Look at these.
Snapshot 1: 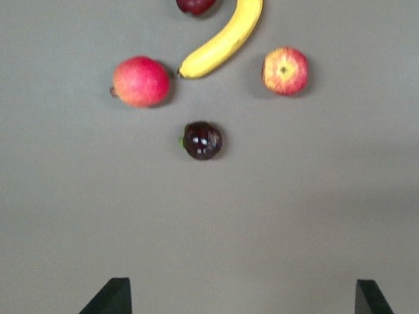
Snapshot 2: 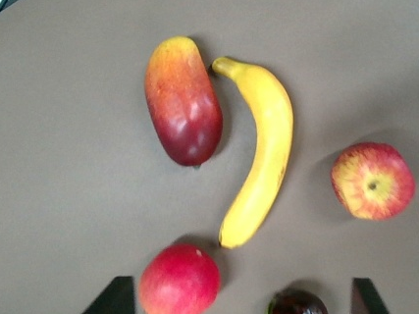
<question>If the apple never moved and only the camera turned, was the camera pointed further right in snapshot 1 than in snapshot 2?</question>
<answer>Yes.</answer>
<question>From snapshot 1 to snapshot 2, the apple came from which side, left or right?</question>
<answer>Left.</answer>
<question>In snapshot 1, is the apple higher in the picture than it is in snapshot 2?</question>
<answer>Yes.</answer>
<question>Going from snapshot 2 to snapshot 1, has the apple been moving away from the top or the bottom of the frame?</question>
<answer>The bottom.</answer>
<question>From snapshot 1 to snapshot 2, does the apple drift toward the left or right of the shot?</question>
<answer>Right.</answer>
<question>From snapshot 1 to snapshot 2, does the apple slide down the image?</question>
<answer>Yes.</answer>
